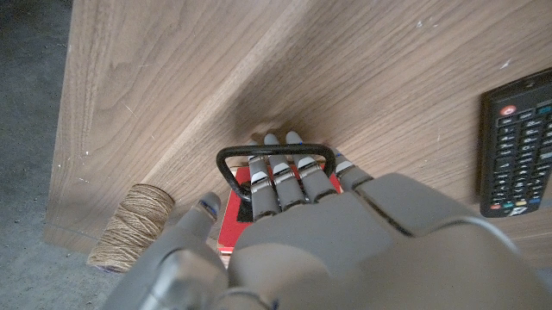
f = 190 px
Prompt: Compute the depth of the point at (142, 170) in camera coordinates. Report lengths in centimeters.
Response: 27.1 centimeters

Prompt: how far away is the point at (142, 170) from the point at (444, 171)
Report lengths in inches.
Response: 15.0 inches

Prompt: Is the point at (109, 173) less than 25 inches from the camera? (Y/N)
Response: Y

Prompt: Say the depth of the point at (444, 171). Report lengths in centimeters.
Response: 21.5 centimeters

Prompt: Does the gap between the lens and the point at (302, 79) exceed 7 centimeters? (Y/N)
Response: Y

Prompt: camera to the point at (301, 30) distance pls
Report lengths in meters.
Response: 0.134 meters

